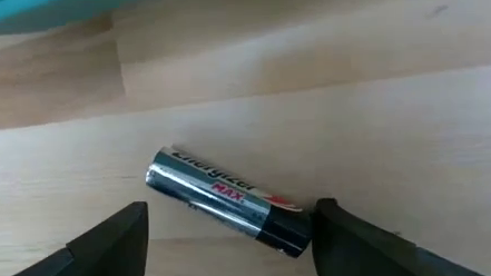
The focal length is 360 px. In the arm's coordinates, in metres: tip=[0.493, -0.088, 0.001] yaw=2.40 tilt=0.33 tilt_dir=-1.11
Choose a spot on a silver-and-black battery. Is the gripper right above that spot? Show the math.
Silver-and-black battery: at (226, 201)
Going straight down, the gripper lands at: (228, 218)
Error right in the picture ≈ 0.002 m
Error up in the picture ≈ 0.010 m
Picture right, in the arm's axes = (cos(yaw), sin(yaw)) = (cos(2.40), sin(2.40)) = (-0.737, 0.675)
Picture up, in the arm's axes = (-sin(yaw), cos(yaw)) = (-0.675, -0.737)
Move = error right × picture right + error up × picture up = 0.002 × (-0.737, 0.675) + 0.010 × (-0.675, -0.737) = (-0.008, -0.006) m
New position = tip + move = (0.493, -0.088) + (-0.008, -0.006) = (0.485, -0.094) m
Distance to move = √((-0.008)² + (-0.006)²) = 0.010 m
Lined up (within 0.02 m)? 0.010 < 0.02, so yes
